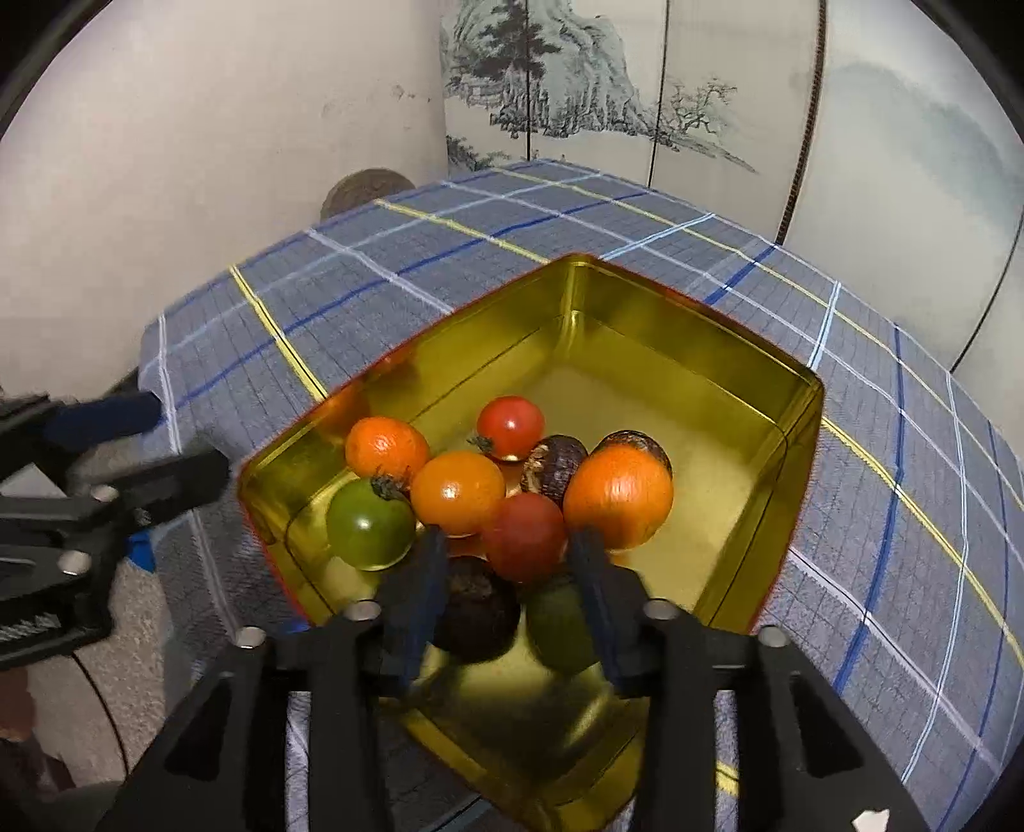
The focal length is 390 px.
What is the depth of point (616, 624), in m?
0.073
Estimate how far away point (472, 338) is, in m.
0.207
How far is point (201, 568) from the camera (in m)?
0.149
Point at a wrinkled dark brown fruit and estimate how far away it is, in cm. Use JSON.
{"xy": [556, 457], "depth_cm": 15.4}
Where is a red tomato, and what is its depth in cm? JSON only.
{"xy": [524, 536], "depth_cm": 12.9}
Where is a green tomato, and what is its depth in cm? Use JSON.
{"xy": [371, 524], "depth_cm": 13.8}
